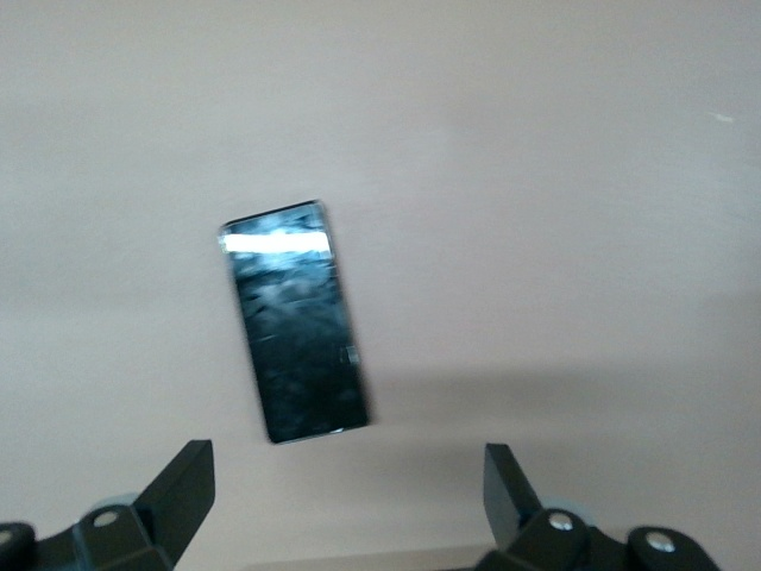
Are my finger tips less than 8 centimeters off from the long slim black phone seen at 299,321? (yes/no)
No
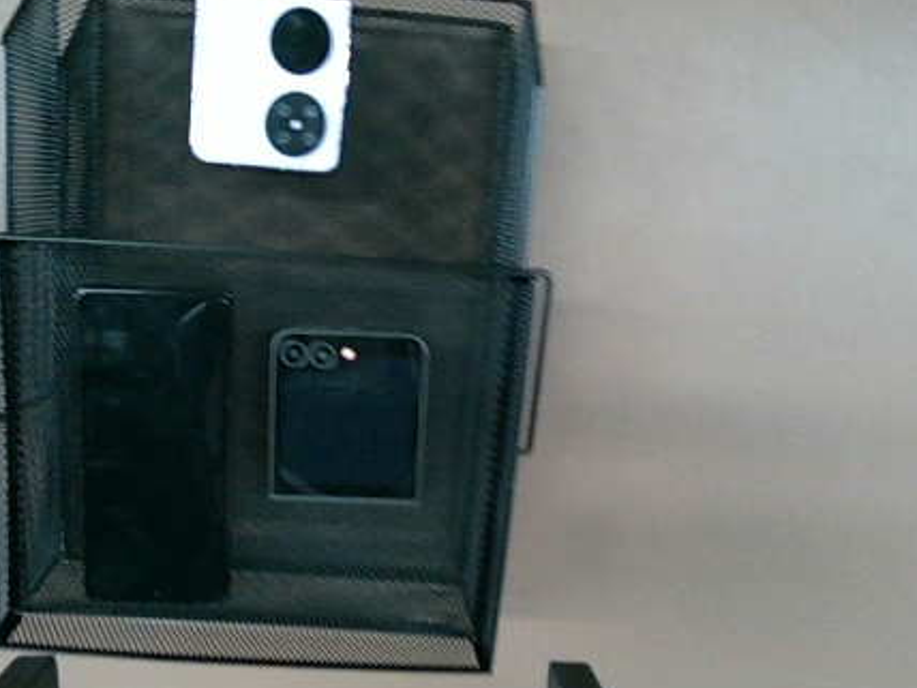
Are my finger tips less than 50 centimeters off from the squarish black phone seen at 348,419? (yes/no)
Yes
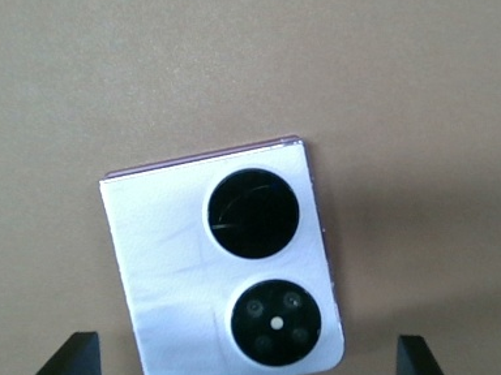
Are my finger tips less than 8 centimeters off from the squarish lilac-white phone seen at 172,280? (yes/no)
Yes
